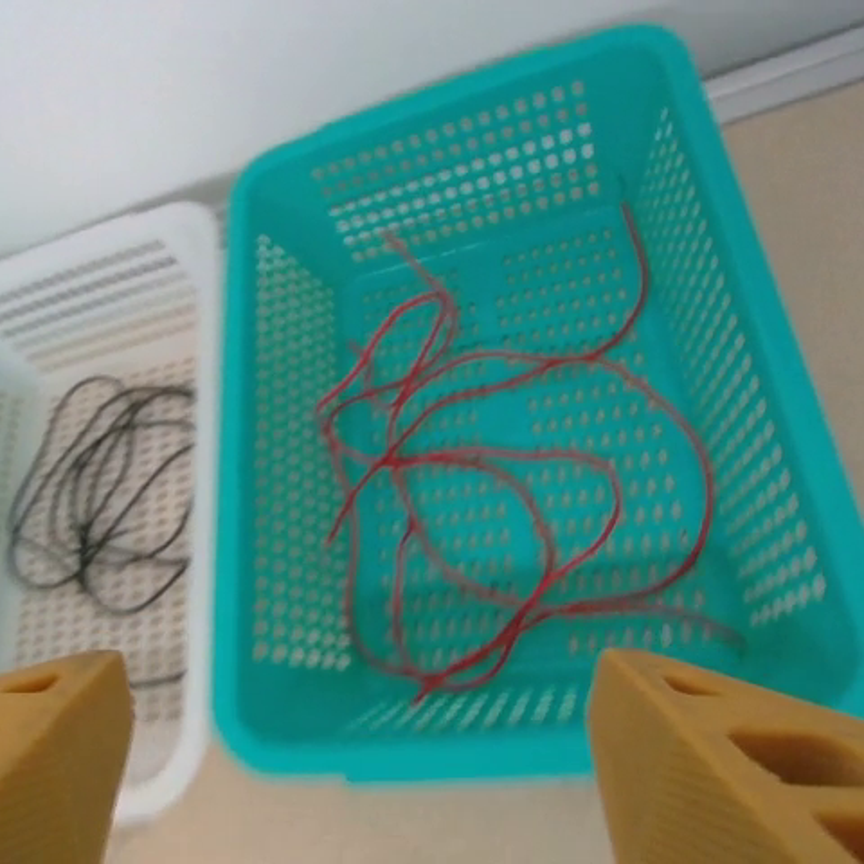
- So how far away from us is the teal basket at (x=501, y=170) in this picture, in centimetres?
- Its depth is about 43.6 centimetres.
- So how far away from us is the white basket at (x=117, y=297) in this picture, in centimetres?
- Its depth is about 50.6 centimetres.
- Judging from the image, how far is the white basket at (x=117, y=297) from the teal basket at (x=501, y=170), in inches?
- Looks like 10.9 inches.
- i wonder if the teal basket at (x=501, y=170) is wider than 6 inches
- yes
